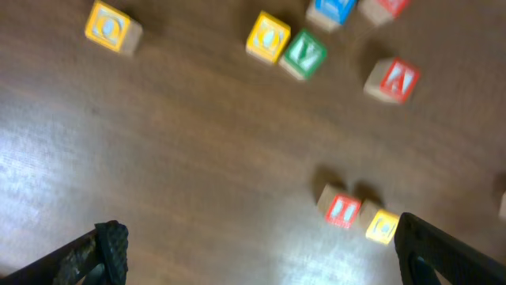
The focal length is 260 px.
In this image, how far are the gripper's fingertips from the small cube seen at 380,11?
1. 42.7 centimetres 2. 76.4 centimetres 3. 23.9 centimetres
3. 23.9 centimetres
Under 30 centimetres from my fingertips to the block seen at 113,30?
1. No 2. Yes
2. Yes
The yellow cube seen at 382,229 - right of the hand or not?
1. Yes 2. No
1. Yes
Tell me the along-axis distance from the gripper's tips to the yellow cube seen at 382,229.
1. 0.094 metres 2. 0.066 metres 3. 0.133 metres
3. 0.133 metres
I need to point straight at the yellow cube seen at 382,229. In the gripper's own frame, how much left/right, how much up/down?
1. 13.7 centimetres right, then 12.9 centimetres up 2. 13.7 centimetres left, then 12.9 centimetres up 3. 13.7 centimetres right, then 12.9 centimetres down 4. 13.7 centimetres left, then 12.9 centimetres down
3. 13.7 centimetres right, then 12.9 centimetres down
